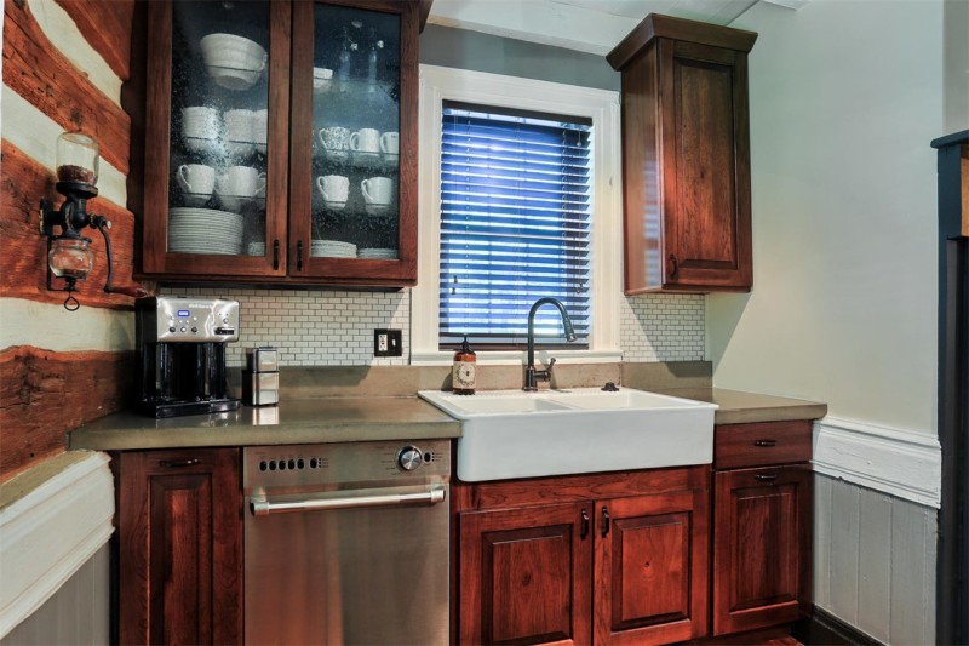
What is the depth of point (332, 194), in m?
1.96
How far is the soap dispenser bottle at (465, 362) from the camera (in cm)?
223.2
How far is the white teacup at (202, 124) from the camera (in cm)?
184.3
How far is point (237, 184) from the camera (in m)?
1.87
